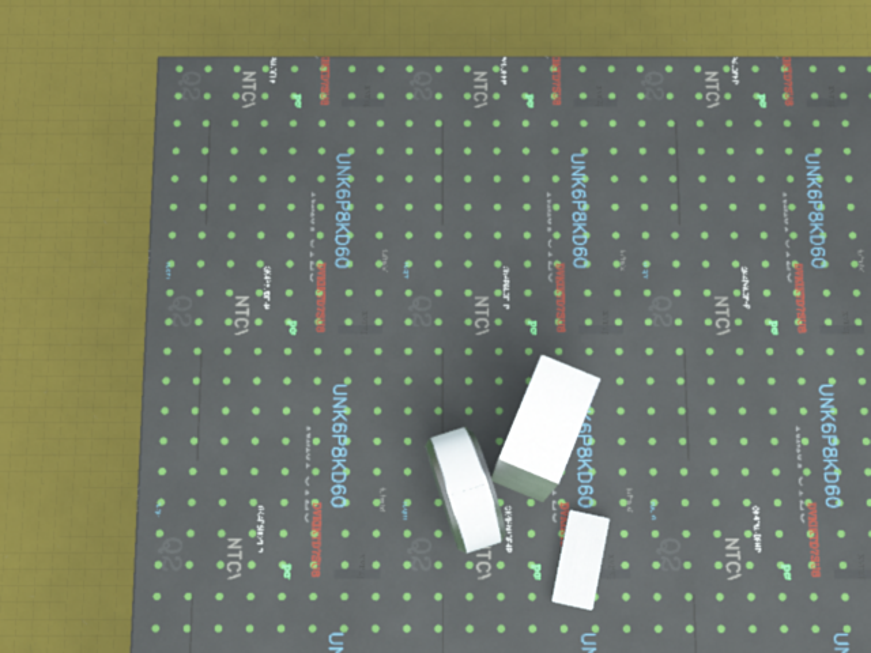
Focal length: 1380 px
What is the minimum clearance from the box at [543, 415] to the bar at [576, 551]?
20 mm.
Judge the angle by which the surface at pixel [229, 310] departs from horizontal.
0 degrees.
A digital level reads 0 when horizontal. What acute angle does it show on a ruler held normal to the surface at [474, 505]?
69 degrees.
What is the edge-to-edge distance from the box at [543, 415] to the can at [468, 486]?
5 mm.
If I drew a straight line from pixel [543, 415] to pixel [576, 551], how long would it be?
152 mm.
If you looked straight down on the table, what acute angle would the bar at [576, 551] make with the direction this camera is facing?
13 degrees.
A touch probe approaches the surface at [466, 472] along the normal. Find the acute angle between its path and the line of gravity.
10 degrees.
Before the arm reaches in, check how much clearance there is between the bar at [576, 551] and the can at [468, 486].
48 mm.
